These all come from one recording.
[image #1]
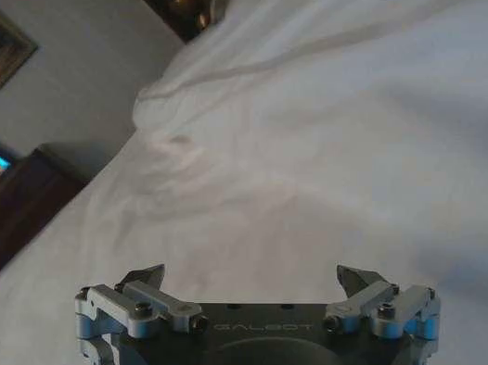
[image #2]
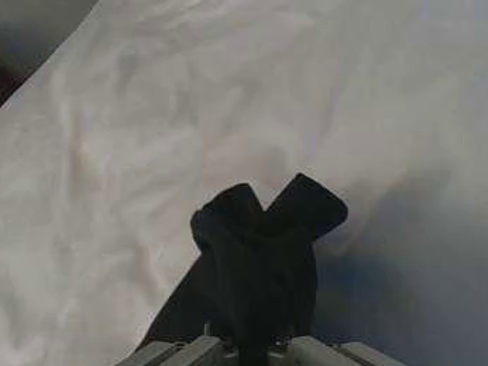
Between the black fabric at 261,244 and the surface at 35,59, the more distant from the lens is the surface at 35,59.
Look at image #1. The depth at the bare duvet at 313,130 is 1.0 feet.
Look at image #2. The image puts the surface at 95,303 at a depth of 1.5 feet.
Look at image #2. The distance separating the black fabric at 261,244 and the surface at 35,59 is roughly 11.1 feet.
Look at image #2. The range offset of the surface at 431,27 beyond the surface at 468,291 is 0.4 feet.
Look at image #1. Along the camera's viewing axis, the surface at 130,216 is 2.2 feet out.
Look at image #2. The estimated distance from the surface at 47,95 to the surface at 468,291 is 3.3 feet.
